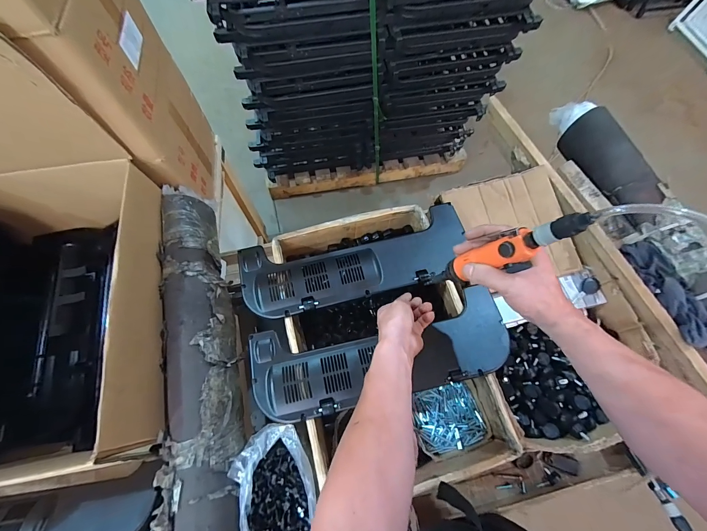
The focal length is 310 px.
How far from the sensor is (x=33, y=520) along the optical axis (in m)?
0.57

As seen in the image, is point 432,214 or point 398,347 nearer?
point 398,347

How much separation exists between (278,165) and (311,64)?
0.55 m

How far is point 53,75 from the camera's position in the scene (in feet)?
1.51

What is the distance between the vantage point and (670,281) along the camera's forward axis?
61.4 cm

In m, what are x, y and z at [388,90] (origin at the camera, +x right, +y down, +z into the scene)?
(0.138, -0.685, 1.214)

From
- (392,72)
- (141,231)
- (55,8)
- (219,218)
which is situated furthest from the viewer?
(392,72)

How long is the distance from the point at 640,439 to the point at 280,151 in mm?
1530

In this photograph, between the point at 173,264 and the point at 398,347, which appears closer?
the point at 398,347

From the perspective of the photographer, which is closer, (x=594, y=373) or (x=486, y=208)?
(x=594, y=373)

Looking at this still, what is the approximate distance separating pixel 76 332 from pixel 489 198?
1.01m

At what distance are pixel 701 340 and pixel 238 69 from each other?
1.41m

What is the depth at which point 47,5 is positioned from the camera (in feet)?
1.34

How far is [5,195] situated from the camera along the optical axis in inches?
26.37

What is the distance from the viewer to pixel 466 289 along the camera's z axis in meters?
0.62

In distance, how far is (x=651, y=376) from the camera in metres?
0.34

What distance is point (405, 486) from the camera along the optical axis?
34.2cm

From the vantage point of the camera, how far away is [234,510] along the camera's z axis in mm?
507

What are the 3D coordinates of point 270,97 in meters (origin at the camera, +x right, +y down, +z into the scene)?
(-0.310, -0.628, 1.156)

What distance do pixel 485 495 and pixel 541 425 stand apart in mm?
214

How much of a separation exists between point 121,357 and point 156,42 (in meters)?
0.69

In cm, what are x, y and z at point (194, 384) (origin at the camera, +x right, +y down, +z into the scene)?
(-28.2, 21.0, 54.9)

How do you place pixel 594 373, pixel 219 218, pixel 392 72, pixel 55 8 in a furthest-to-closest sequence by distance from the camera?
pixel 392 72
pixel 219 218
pixel 55 8
pixel 594 373
